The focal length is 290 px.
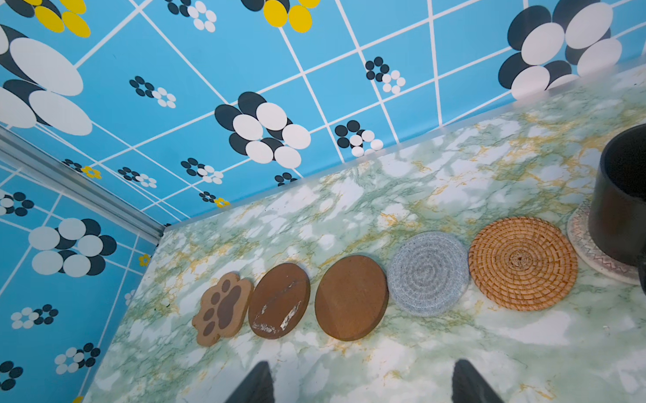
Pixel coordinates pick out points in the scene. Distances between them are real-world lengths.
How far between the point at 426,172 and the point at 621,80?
280mm

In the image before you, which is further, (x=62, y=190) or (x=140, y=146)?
(x=62, y=190)

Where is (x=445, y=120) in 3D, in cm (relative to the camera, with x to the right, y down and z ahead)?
(22.1, -13.7, 50.2)

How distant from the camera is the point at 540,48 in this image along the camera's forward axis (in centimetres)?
39.5

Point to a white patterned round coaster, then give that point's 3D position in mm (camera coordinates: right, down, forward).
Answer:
[583, 245], at (270, 43, 270)

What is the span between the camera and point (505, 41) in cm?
39.8

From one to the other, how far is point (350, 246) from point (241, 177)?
1.146 ft

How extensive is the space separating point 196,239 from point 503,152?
647 millimetres

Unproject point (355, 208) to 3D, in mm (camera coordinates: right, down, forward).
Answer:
(59, 12, 488)

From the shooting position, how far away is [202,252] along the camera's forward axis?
0.666 m

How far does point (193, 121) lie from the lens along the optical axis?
0.597 m

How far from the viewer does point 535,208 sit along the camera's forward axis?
32.4 cm

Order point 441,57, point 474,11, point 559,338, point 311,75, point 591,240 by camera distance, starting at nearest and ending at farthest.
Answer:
point 559,338, point 591,240, point 474,11, point 441,57, point 311,75

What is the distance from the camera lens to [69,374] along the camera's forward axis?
0.664 m

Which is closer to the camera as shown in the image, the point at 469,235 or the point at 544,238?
the point at 544,238

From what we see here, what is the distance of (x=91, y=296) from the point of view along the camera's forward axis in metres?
0.731

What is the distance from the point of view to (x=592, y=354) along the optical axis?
229 millimetres

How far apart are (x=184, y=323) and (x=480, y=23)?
0.669 m
